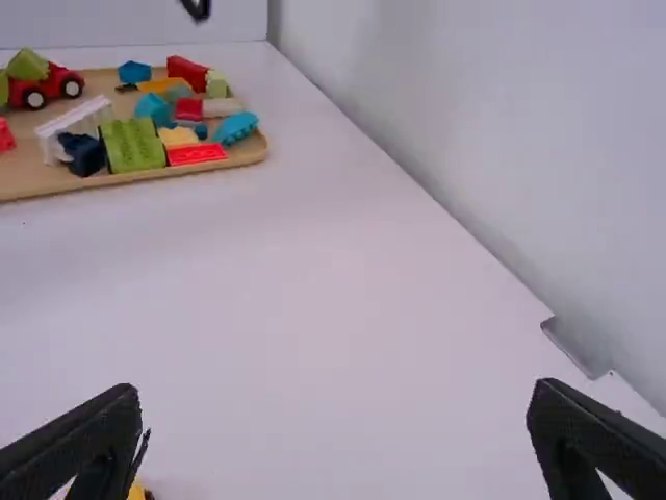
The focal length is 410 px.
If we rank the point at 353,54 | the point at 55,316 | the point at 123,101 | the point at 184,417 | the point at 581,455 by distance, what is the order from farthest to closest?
the point at 353,54 > the point at 123,101 > the point at 55,316 > the point at 184,417 > the point at 581,455

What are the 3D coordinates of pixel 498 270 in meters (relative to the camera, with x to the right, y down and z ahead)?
(0.181, 0.017, 0.448)

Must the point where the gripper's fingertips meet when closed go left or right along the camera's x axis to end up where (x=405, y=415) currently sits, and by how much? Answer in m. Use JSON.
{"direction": "right", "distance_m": 0.054}

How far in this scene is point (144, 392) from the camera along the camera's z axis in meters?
0.290

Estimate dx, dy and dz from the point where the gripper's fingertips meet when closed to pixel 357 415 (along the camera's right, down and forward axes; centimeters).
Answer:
(1.7, 8.5, 21.0)

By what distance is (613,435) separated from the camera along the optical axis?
0.220 ft

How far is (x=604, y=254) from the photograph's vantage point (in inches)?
15.08

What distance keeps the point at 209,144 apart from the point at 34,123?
0.213 m

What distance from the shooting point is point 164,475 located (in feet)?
0.840

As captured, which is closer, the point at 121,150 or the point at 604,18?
the point at 604,18

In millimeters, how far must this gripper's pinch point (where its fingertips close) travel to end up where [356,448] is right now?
218

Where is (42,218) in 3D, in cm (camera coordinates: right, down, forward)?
(-28.0, -3.5, 38.7)

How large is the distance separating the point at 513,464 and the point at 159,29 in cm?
80.1

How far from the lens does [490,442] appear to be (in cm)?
30.7

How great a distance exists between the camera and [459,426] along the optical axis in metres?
0.312

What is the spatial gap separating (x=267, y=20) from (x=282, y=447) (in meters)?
0.800

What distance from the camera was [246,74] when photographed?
2.236 feet

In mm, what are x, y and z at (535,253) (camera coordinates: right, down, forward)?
(220, -1, 445)

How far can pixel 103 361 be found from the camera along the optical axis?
0.984ft

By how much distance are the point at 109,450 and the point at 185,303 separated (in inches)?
10.91

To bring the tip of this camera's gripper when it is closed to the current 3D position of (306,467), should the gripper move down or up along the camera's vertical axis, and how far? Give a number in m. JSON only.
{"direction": "down", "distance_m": 0.108}

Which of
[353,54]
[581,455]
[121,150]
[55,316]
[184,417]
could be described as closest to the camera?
[581,455]

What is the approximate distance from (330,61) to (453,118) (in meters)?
0.287

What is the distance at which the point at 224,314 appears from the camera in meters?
0.346

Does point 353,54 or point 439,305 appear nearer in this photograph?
point 439,305

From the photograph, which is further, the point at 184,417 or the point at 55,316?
the point at 55,316

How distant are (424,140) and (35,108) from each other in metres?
0.493
